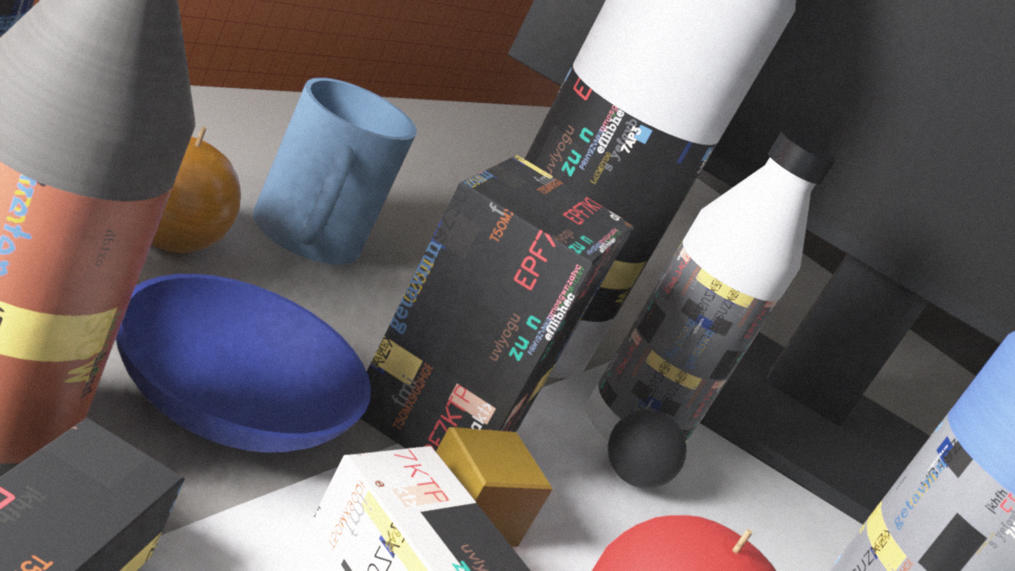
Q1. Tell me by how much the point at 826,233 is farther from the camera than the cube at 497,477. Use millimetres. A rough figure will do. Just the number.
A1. 237

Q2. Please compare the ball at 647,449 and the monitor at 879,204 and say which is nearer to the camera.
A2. ball

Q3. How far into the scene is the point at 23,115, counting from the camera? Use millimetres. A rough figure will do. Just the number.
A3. 338

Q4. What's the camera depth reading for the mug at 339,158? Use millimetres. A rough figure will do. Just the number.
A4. 600

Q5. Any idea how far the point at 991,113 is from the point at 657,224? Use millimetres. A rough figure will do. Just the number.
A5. 211

